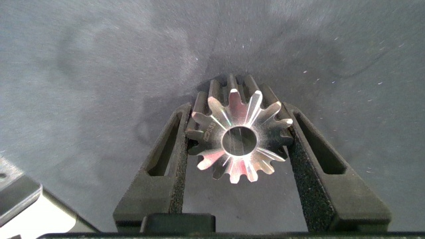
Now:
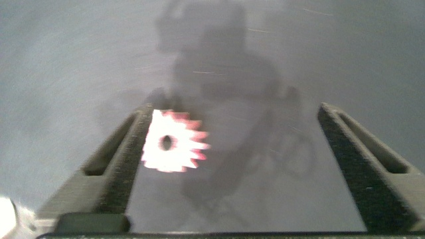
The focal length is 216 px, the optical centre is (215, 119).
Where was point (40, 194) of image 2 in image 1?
[28, 157]
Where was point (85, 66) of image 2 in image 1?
[141, 14]
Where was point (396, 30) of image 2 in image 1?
out of view
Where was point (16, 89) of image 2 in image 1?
[32, 18]
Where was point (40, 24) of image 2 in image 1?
out of view
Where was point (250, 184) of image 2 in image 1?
[282, 206]
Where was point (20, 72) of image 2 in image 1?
out of view
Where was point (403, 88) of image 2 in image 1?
out of view
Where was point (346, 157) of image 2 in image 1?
on the gripper
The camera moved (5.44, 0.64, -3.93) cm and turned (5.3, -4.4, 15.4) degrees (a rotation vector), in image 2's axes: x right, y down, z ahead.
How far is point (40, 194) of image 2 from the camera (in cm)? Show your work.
Same point in image 1: (28, 157)
Lens distortion: small
With the camera's turn undone = (28, 157) rotated by (-5.3, 4.4, -15.4) degrees = (69, 220)
Disparity in x = 69 - 40 = 29 px
Pixels from centre = 69 - 215 = -146 px
Depth = (focal length × move right - pixels from centre × move ahead) / disparity = (216 × 5.44 - (-146) × (-3.93)) / 29 = (1175.04 - 573.78) / 29 = 601.26 / 29 = 20.7 cm
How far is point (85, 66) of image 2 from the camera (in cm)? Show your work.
Same point in image 1: (141, 14)
Lens distortion: small
With the camera's turn undone = (141, 14) rotated by (-5.3, 4.4, -15.4) degrees = (140, 59)
Disparity in x = 140 - 85 = 55 px
Pixels from centre = 140 - 215 = -75 px
Depth = (focal length × move right - pixels from centre × move ahead) / disparity = (216 × 5.44 - (-75) × (-3.93)) / 55 = (1175.04 - 294.75) / 55 = 880.29 / 55 = 16.0 cm
